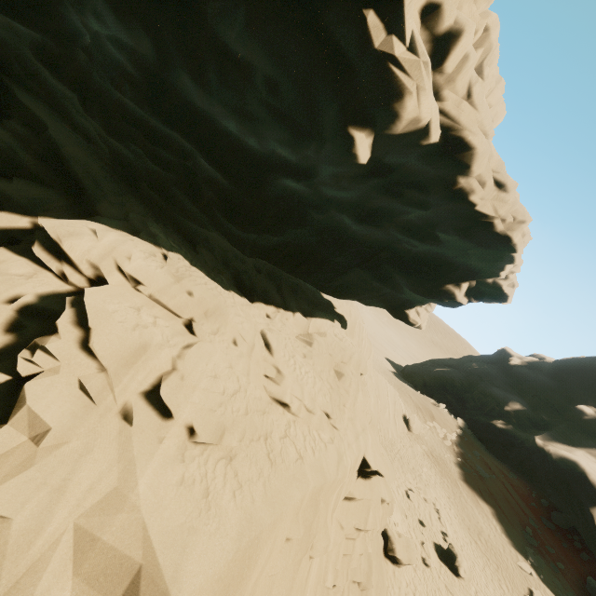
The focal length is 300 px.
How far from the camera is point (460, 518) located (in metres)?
21.7

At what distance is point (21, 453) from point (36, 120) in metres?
10.9

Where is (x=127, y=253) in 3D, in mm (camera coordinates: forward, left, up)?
(8016, 4596, 1190)

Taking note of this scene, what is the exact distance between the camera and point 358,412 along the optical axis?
11.4 metres

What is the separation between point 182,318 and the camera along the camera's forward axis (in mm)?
8492

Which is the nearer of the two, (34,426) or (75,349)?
(34,426)

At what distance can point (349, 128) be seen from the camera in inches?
239

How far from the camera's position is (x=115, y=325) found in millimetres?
6047

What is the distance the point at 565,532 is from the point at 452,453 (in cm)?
907

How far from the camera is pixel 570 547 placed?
75.5 ft

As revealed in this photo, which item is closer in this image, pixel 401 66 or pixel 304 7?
pixel 304 7

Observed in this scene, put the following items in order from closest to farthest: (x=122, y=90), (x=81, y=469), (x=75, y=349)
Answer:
(x=81, y=469), (x=75, y=349), (x=122, y=90)

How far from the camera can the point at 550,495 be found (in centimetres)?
2781

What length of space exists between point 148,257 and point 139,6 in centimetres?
531

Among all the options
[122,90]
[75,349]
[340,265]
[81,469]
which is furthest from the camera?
[340,265]

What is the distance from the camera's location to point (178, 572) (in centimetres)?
376

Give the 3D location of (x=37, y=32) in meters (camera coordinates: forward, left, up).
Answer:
(8.20, 7.16, 7.32)

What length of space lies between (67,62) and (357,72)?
883cm

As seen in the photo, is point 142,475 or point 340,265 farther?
point 340,265

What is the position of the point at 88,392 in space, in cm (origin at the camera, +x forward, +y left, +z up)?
(520, 365, -165)

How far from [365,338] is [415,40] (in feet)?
74.9

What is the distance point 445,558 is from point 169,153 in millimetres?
24066

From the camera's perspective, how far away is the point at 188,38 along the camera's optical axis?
19.0 ft
